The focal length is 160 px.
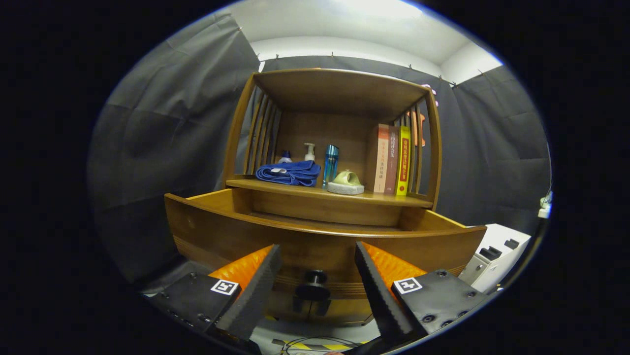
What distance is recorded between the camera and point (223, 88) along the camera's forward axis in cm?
74.3

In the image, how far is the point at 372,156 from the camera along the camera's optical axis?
23.33 inches

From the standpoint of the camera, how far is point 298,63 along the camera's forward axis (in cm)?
117.2

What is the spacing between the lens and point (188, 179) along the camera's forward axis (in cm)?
67.2

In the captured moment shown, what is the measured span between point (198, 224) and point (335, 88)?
0.570m

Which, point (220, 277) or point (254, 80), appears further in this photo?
point (254, 80)

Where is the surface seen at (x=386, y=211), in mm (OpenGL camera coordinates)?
(218, -104, -489)

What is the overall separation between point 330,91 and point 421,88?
318mm

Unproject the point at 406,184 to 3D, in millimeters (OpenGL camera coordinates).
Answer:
(305, 0, -505)

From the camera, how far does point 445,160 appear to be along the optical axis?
965 millimetres

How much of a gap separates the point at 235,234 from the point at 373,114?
2.381ft

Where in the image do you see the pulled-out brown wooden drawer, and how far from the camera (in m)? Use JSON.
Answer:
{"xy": [206, 226], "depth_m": 0.164}

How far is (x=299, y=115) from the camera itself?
722 mm

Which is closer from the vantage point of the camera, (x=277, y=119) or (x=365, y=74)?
(x=365, y=74)

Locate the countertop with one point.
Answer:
(295, 187)

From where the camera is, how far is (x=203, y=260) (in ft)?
0.549

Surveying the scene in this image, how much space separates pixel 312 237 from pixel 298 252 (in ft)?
0.087

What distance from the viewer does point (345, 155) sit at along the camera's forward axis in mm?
717

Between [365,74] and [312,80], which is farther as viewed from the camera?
[312,80]
